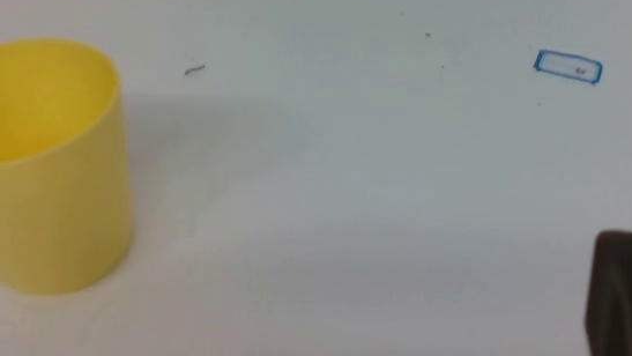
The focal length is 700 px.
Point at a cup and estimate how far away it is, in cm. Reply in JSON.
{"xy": [65, 191], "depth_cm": 25.5}
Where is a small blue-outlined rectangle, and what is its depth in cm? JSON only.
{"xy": [560, 64], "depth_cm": 39.6}
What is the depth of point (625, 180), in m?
0.329
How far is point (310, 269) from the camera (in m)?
0.290
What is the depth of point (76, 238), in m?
0.270
